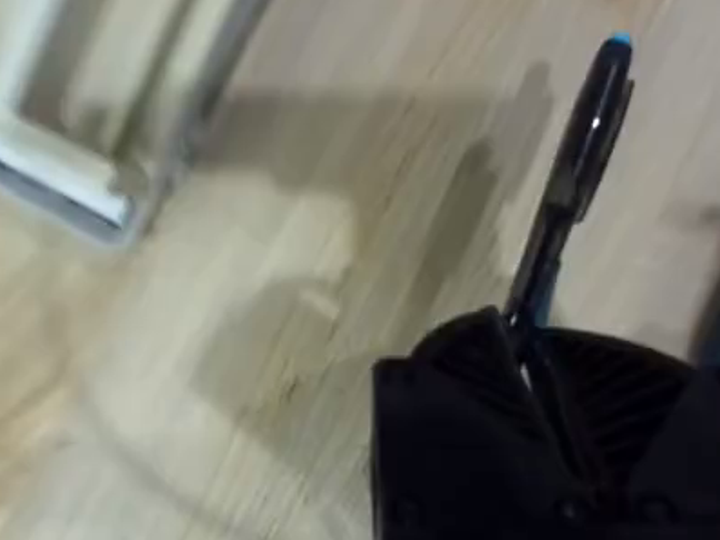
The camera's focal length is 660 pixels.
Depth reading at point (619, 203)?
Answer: 11.0 inches.
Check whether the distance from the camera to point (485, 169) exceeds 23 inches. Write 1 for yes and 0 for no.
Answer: 0
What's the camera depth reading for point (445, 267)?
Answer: 11.0 inches.
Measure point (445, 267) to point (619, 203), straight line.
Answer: 3.1 inches.
